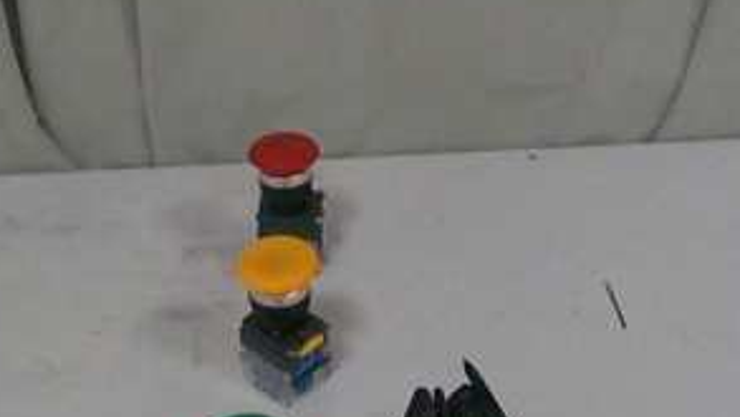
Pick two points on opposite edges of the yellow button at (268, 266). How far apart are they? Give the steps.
Real span ≈ 3.6 cm
Edge pixels: (238, 266), (319, 266)
Apparent span = 319 - 238 = 81 px
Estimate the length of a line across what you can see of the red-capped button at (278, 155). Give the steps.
Real span ≈ 3.6 cm
Edge pixels: (248, 155), (316, 155)
Apparent span = 316 - 248 = 68 px
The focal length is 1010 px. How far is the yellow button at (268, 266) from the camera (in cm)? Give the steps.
Depth = focal length × real span / apparent span = 1010 × 3.6 / 81 = 44.9 cm
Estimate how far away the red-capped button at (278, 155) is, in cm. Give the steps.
Depth = focal length × real span / apparent span = 1010 × 3.6 / 68 = 53.5 cm
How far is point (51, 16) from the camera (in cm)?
57.9
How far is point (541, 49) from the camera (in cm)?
61.6
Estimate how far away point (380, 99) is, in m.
0.635
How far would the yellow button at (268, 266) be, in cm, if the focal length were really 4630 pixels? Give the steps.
Depth = focal length × real span / apparent span = 4630 × 3.6 / 81 = 205.8 cm
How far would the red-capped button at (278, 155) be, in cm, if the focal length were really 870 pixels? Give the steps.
Depth = focal length × real span / apparent span = 870 × 3.6 / 68 = 46.1 cm
